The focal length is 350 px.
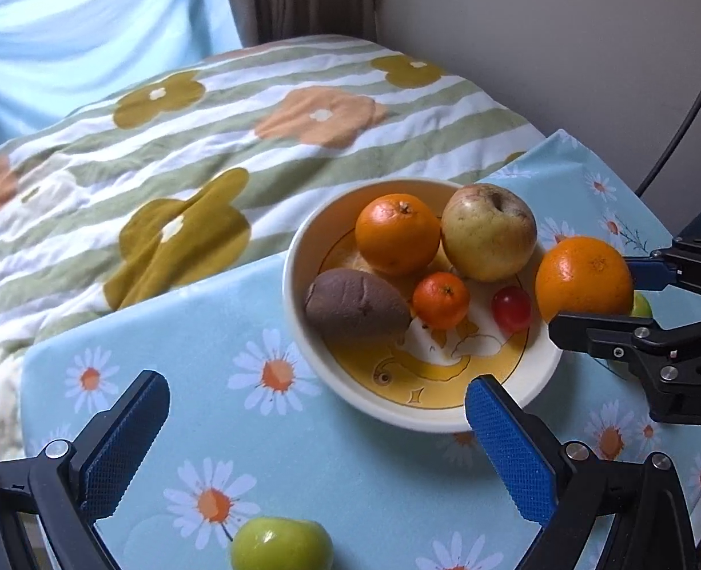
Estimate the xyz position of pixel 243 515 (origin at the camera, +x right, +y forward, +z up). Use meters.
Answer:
(-0.059, 0.167, -0.136)

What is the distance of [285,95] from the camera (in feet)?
2.43

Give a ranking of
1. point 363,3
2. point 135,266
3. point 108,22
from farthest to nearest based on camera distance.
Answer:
point 363,3 > point 108,22 > point 135,266

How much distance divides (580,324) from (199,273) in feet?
1.50

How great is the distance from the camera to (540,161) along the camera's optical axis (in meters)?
0.39

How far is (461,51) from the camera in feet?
3.00

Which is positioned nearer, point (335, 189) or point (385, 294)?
point (385, 294)

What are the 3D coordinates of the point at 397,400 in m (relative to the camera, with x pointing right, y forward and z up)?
(0.029, 0.204, -0.070)

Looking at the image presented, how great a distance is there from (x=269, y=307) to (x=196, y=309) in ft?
0.18

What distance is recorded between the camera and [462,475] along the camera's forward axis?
18.8 cm

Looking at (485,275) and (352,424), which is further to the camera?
(485,275)

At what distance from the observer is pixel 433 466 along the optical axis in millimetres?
191

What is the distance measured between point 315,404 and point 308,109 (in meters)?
0.68

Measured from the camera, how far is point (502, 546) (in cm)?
15.9

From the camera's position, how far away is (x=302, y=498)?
0.580ft

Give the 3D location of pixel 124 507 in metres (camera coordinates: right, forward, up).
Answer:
(-0.138, 0.156, -0.145)

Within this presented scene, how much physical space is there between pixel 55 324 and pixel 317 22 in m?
1.32

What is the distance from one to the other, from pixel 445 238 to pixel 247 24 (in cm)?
128.2

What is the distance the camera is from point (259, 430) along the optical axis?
0.648 ft

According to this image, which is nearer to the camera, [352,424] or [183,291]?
[352,424]

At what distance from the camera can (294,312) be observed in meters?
0.20

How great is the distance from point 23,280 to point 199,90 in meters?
0.62

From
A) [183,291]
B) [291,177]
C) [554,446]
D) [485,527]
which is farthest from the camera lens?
[291,177]
